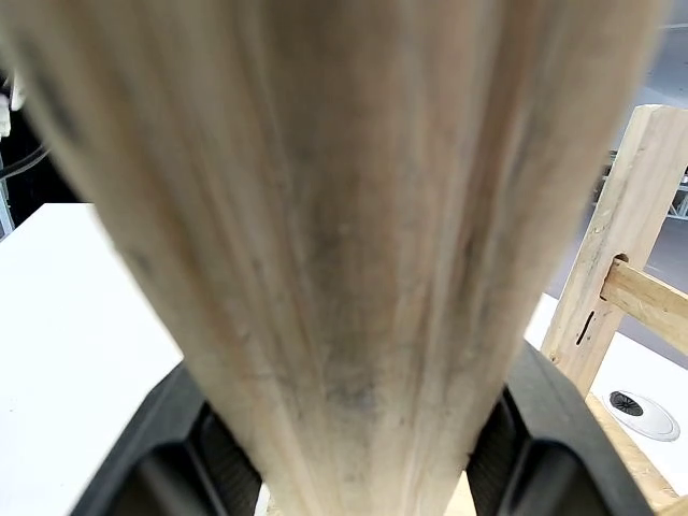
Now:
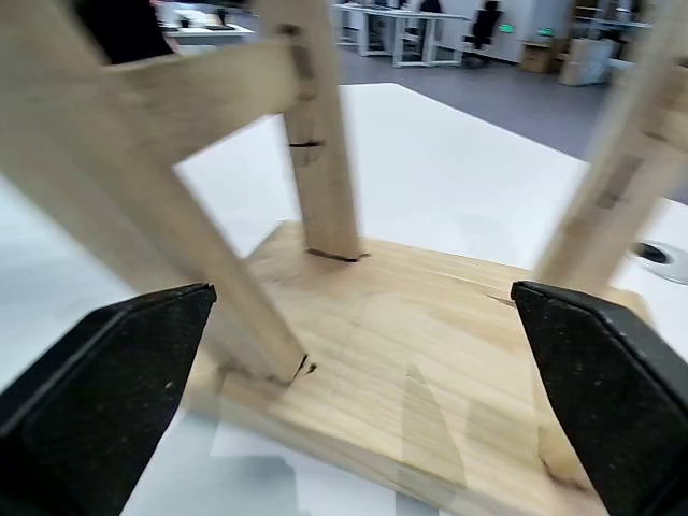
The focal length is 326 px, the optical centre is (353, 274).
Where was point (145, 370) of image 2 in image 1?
on the gripper
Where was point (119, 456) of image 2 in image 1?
on the gripper
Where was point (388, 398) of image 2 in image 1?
out of view
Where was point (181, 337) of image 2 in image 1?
on the gripper
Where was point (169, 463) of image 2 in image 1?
out of view
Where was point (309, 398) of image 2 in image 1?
out of view
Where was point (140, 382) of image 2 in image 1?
on the gripper
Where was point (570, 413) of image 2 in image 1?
on the gripper
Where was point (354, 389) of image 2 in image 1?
out of view
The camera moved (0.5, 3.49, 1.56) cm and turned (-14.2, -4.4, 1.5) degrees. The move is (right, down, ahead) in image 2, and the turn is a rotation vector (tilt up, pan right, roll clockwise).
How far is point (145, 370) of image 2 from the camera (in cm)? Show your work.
Match in image 1: it moves with the camera, so can't triangulate
Estimated depth ≈ 7.1 cm
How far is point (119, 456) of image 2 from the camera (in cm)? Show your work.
Match in image 1: it moves with the camera, so can't triangulate
Estimated depth ≈ 6.4 cm
